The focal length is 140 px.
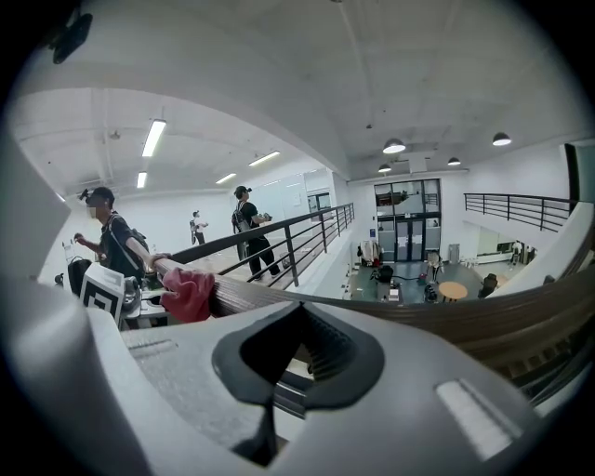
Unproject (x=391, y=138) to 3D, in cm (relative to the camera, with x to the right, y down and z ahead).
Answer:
(333.9, -362.0, 410.0)

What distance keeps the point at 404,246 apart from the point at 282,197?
677.7cm

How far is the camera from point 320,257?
2612 mm

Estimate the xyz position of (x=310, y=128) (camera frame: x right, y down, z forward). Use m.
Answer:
(0.134, -1.880, 2.136)

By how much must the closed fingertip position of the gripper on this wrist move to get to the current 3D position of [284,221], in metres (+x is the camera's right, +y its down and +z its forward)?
(-0.203, -0.203, 1.475)

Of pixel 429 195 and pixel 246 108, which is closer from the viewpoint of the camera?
pixel 246 108

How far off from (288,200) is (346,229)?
92.90 inches

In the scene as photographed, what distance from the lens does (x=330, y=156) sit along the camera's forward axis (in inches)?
127.16

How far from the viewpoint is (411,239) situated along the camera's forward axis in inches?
250.50

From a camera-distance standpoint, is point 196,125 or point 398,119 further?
point 398,119

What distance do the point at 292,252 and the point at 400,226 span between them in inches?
280.69

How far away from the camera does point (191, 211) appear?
5.099 metres

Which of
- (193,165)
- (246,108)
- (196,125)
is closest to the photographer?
(246,108)

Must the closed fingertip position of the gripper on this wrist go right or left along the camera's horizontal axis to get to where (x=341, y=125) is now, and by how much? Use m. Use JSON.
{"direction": "right", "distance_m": 1.185}

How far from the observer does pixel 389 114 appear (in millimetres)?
2872

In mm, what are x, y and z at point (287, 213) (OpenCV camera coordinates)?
(-560, -819, 5273)

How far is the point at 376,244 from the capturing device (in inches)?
266.06

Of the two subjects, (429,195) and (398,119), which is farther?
(429,195)

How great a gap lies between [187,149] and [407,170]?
8.801 m

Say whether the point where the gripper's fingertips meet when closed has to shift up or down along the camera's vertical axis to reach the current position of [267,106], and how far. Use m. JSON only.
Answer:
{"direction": "up", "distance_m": 1.433}

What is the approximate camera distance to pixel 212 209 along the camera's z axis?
5.889 metres

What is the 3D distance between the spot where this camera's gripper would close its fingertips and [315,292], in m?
1.696

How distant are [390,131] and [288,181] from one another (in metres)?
4.119

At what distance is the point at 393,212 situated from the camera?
648.7cm

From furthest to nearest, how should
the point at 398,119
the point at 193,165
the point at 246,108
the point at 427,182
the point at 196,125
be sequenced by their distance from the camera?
the point at 427,182
the point at 193,165
the point at 398,119
the point at 196,125
the point at 246,108

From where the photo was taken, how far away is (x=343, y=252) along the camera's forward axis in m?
3.166

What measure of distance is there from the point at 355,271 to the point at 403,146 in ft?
19.963
